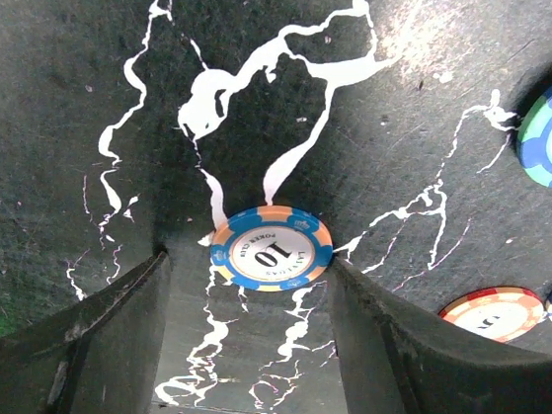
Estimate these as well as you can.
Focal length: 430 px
Would the surface at x=475, y=123 be farther from the viewpoint than the surface at x=80, y=14? True or false?
=> true
Which is the far one, the surface at x=160, y=379 or the surface at x=507, y=210?
=> surface at x=160, y=379
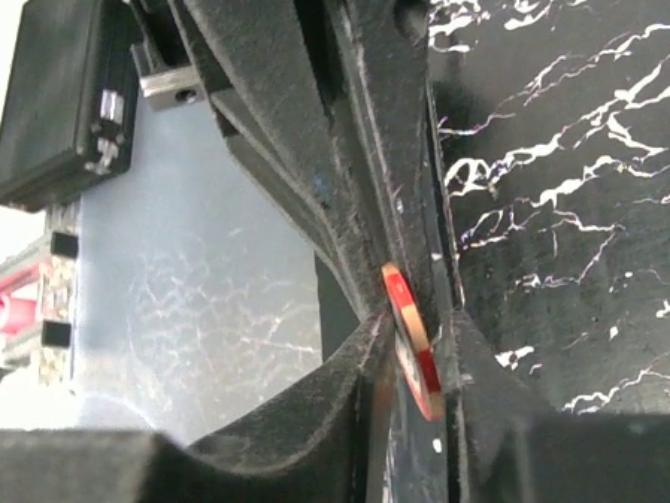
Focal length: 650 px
Would the surface at x=226, y=294 be farther from the viewpoint than the surface at x=621, y=36? True or false?
=> true
Which is the far one, the surface at x=439, y=148 or the surface at x=534, y=211?
=> surface at x=439, y=148
